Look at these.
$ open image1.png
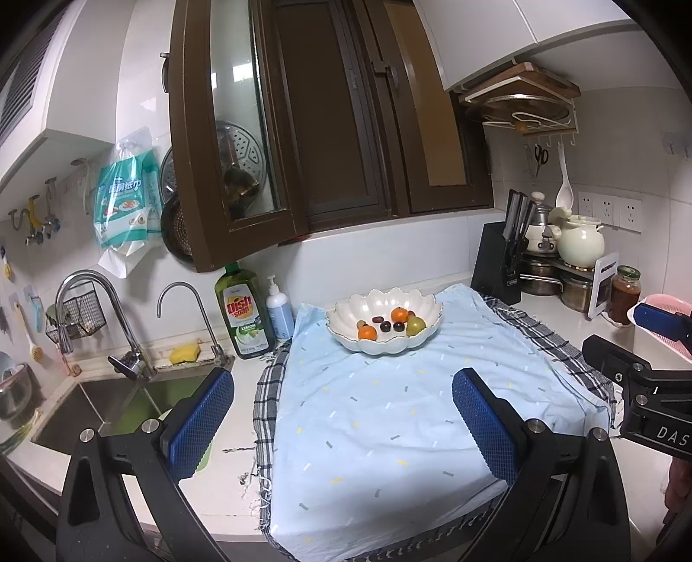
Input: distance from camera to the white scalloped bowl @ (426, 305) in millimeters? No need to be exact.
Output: 668
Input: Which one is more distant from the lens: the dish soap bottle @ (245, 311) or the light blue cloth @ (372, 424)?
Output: dish soap bottle
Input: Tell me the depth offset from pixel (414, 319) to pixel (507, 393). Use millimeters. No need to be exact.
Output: -217
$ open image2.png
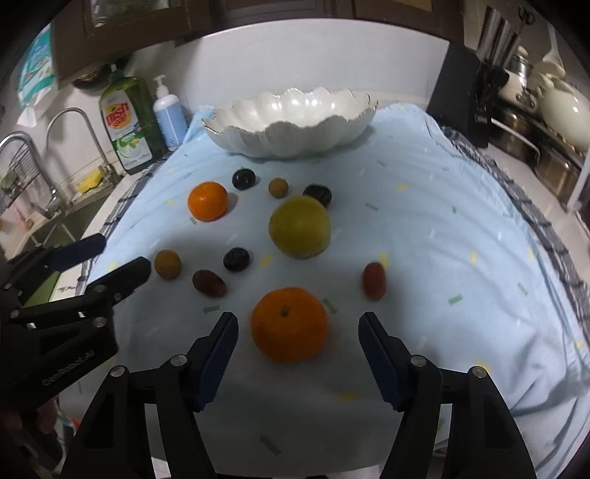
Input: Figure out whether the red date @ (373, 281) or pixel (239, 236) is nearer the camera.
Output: red date @ (373, 281)
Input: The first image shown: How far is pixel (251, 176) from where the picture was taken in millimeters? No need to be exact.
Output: 578
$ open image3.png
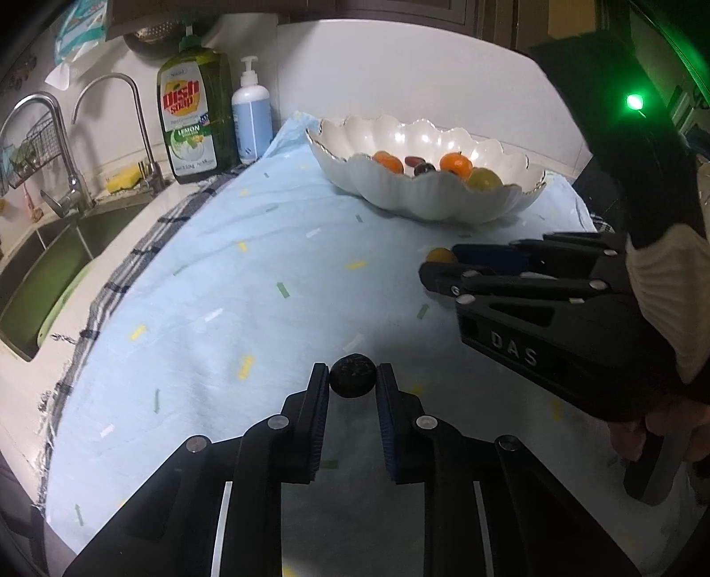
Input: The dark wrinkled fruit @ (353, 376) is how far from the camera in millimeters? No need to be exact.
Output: 116
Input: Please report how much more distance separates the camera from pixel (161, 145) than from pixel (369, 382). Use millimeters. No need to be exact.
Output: 272
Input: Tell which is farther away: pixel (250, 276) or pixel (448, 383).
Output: pixel (250, 276)
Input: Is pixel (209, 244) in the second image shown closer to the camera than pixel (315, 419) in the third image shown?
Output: No.
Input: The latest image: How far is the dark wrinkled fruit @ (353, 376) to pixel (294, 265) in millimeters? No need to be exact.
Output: 116
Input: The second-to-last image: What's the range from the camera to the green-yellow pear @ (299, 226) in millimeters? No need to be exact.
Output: 159
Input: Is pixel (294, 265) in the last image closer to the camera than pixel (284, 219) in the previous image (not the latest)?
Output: No.
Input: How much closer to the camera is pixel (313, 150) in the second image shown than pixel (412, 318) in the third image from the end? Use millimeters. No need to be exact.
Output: 323
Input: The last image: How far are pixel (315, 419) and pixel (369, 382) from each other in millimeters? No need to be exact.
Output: 42
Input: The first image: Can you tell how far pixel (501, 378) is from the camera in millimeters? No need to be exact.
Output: 414
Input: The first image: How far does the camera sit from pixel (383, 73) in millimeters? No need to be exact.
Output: 621
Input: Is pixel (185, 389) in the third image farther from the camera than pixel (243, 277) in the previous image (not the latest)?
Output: No.
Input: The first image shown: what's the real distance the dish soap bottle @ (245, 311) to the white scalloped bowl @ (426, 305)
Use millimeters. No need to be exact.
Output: 457
